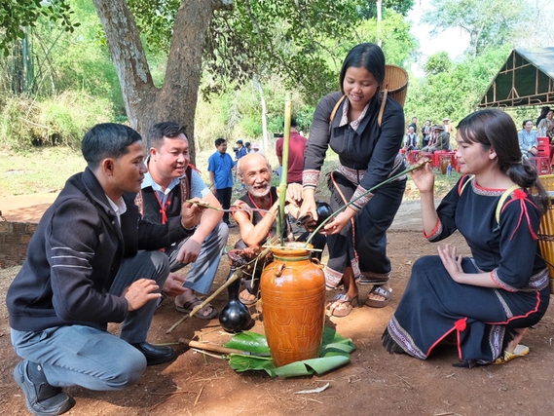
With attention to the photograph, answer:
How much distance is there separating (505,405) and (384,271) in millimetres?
1344

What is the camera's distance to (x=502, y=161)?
7.31 ft

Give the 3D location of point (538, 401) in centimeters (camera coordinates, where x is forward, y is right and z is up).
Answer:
(195, 113, -84)

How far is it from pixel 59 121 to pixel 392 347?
20.7 meters

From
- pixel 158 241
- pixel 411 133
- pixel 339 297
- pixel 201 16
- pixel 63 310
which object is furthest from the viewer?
pixel 411 133

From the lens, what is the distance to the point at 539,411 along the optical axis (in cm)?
189

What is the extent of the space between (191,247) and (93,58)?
22989mm

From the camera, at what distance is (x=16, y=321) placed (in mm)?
2040

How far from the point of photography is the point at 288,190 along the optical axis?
281cm

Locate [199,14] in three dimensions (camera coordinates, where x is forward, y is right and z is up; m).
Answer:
(5.16, -0.88, 2.20)

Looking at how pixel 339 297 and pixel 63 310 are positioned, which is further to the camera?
pixel 339 297

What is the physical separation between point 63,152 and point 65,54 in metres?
5.50

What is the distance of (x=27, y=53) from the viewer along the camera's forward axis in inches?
799

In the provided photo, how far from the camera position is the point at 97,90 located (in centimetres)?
2303

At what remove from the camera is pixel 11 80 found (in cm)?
2019

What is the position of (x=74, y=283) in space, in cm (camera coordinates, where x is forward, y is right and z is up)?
(185, -82, -31)

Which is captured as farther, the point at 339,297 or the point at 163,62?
the point at 163,62

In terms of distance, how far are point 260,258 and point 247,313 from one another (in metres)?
0.48

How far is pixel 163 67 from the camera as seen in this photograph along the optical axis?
87.9 feet

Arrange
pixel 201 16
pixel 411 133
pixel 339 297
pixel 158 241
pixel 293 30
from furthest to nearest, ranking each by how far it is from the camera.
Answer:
pixel 411 133 → pixel 293 30 → pixel 201 16 → pixel 339 297 → pixel 158 241

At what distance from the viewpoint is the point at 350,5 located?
296 inches

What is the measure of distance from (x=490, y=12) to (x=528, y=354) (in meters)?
38.6

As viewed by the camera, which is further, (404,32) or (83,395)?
(404,32)
